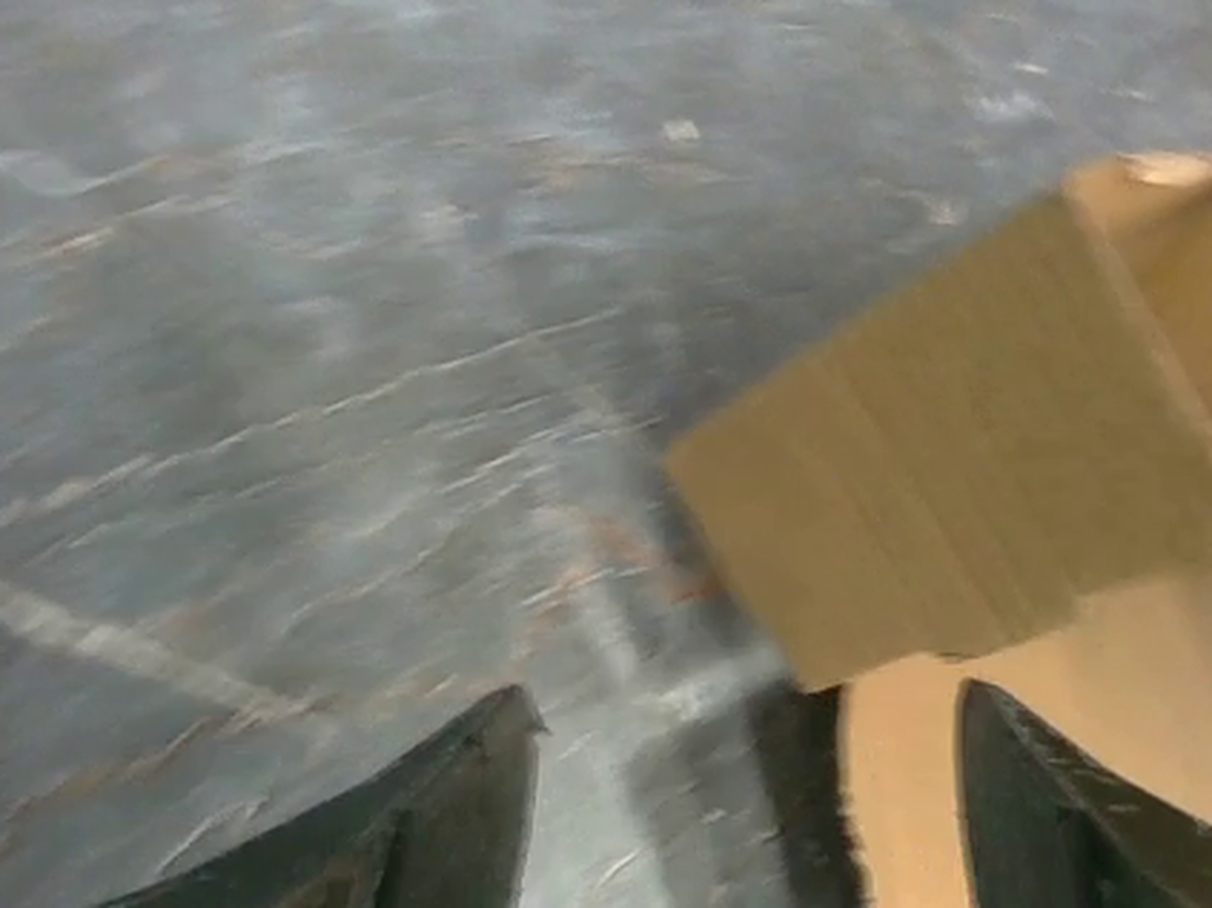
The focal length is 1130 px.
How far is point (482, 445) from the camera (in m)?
0.195
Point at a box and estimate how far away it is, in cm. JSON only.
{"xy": [984, 494], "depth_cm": 16.5}
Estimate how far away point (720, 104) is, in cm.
24.4
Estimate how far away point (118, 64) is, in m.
0.165
